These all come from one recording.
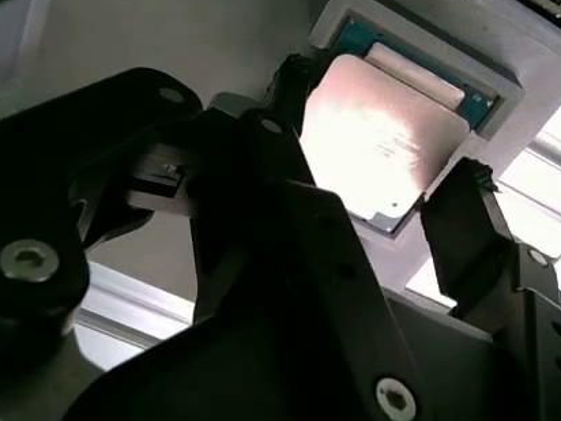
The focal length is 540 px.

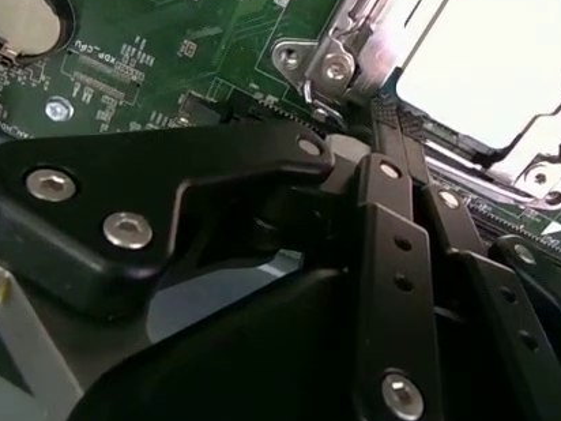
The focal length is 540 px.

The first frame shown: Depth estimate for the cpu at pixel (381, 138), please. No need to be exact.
It's about 14 cm away.
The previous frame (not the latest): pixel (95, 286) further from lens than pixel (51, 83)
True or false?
True
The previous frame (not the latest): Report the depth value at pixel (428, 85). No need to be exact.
14 cm.
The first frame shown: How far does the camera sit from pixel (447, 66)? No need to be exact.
Pixel (447, 66) sits about 14 cm away.
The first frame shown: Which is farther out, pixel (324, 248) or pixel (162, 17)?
Pixel (162, 17) lies farther out.
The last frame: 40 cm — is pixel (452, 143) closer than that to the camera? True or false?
True
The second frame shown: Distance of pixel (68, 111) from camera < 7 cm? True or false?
False
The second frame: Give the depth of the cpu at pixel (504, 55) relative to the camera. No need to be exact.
Approximately 13 cm.
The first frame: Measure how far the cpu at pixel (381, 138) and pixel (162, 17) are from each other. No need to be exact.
It's about 7 cm.
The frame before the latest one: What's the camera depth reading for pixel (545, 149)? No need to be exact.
It's roughly 16 cm from the lens.
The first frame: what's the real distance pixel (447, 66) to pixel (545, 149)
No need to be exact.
Looks like 5 cm.
